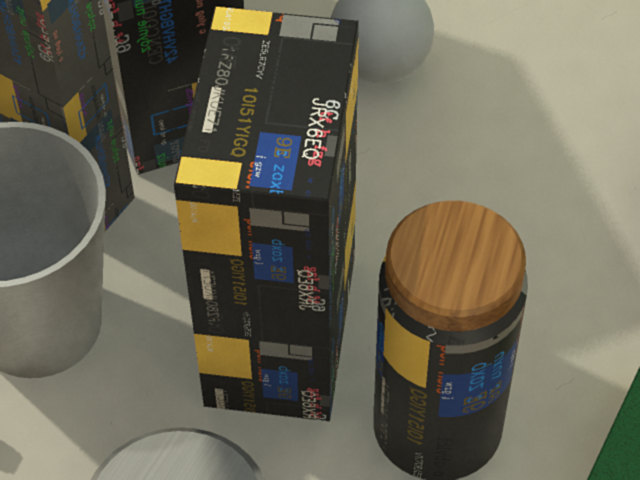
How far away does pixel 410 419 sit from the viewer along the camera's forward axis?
0.729 m

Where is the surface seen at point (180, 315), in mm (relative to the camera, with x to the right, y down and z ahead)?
(-69, 38, 828)

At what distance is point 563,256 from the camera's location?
0.847 meters

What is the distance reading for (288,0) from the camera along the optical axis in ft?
3.105

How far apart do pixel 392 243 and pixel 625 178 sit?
0.243m

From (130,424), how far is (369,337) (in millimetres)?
124

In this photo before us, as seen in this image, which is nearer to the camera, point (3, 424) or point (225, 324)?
point (225, 324)

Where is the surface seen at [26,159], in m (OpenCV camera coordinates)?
(-0.138, -0.038, 0.781)

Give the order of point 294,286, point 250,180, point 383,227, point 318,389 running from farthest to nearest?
point 383,227
point 318,389
point 294,286
point 250,180

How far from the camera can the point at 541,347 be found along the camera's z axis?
0.816 m

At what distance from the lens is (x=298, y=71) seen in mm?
681

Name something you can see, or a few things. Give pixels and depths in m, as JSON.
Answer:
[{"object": "jar", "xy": [447, 338], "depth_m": 0.668}]

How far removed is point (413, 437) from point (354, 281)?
0.121 metres

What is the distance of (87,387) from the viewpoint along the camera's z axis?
80.6 centimetres

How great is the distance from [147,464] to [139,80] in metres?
0.194

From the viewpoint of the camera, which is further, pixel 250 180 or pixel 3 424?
pixel 3 424

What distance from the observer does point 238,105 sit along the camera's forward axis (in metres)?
0.671

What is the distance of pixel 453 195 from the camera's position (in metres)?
0.869
